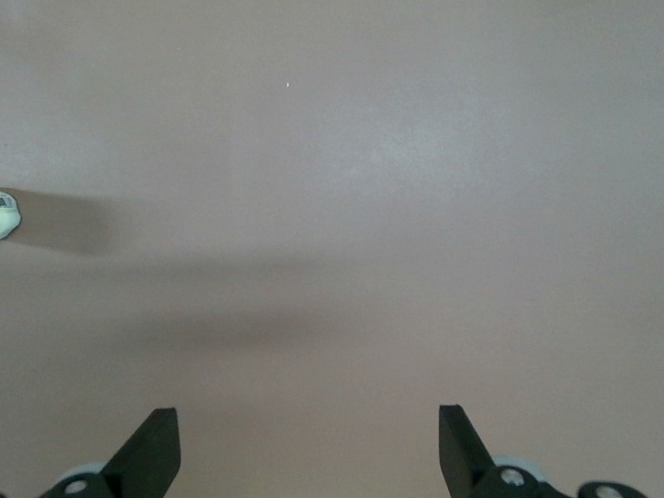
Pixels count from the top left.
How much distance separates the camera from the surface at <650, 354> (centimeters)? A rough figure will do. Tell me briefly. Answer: Maybe 65 centimetres.
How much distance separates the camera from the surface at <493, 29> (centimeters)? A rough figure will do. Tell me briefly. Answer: Maybe 60 centimetres.
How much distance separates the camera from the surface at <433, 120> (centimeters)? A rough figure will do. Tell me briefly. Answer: Maybe 61 centimetres.
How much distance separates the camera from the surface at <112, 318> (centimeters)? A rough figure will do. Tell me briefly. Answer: Maybe 64 centimetres.
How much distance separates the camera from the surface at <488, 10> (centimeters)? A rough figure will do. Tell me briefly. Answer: Maybe 59 centimetres.
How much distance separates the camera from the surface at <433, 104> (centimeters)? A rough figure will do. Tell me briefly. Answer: Maybe 61 centimetres.
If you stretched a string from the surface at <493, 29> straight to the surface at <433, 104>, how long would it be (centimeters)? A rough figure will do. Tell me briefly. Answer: Estimated: 13 centimetres.
